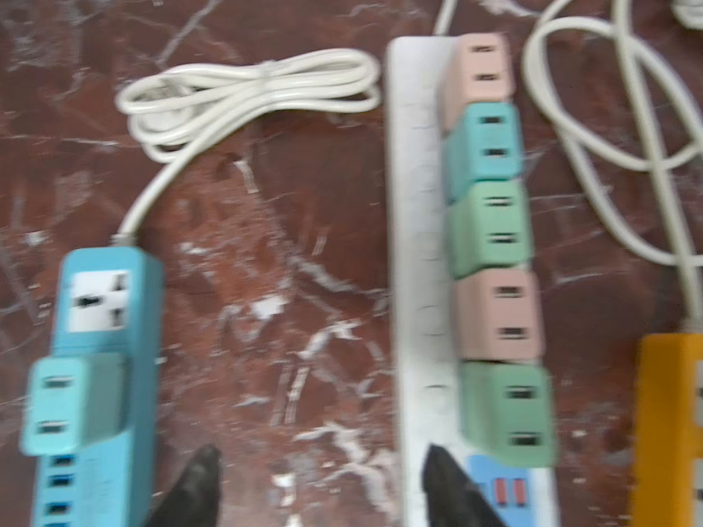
The spot at pixel (648, 512) is at a depth of 0.236 m.
Of the spot at pixel (461, 229) and the spot at pixel (17, 250), the one farther from the camera is the spot at pixel (17, 250).
In camera coordinates, the spot at pixel (386, 403) has a depth of 0.247 m.
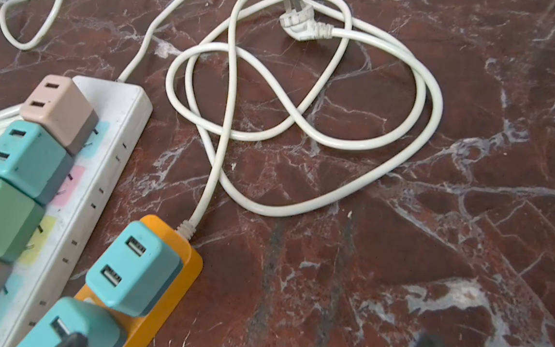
The spot at pixel (278, 283) is at a depth of 0.238 m.
In camera coordinates, the spot at pixel (136, 217) has a depth of 0.265 m.
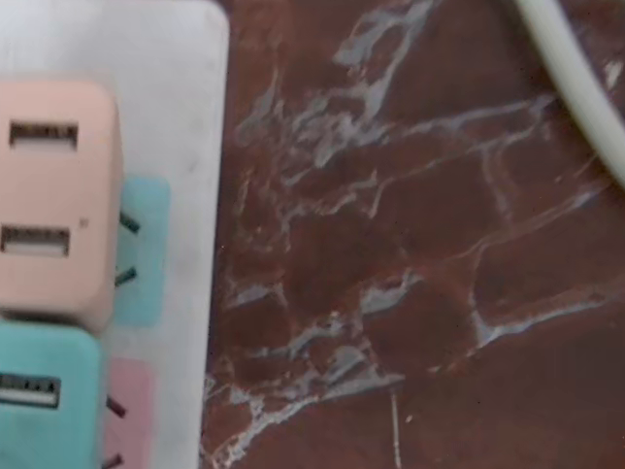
The spot at pixel (293, 64) is at a depth of 0.206 m.
In camera coordinates, the spot at pixel (142, 157) has a depth of 0.160 m.
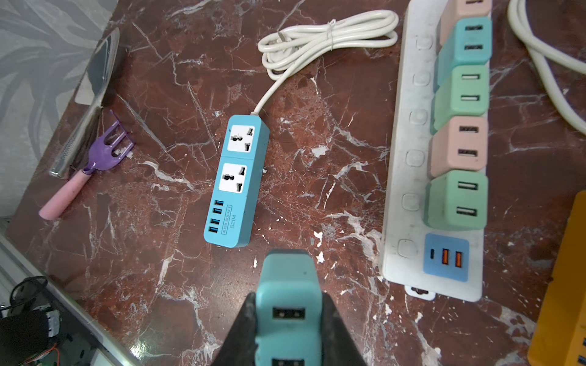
The spot at pixel (471, 61) is at a depth of 0.169 m.
In camera coordinates, the spot at pixel (259, 78) has a depth of 0.318 m.
